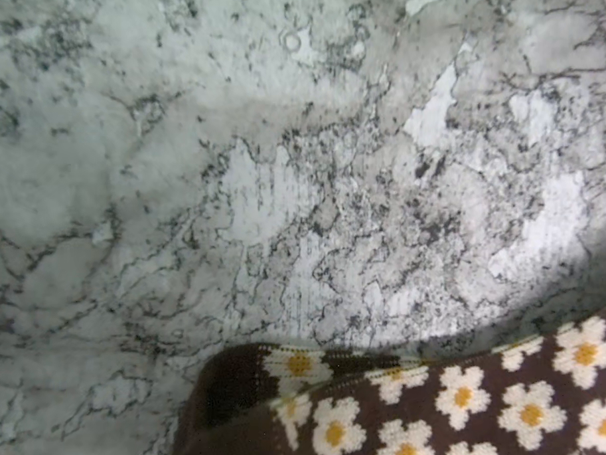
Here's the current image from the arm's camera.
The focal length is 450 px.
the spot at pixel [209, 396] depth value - 118 millimetres
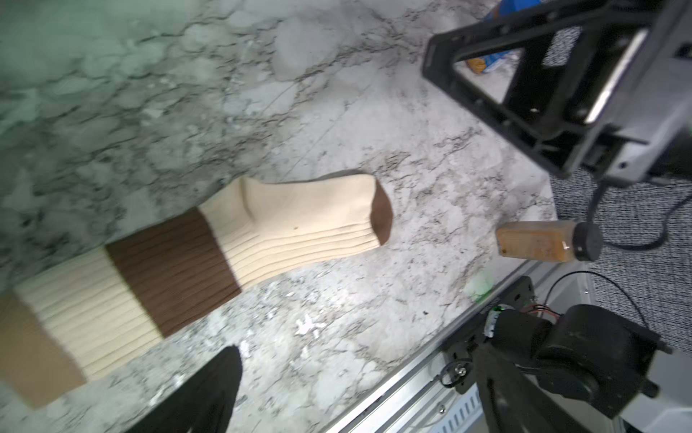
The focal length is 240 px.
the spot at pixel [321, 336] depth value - 237 millimetres
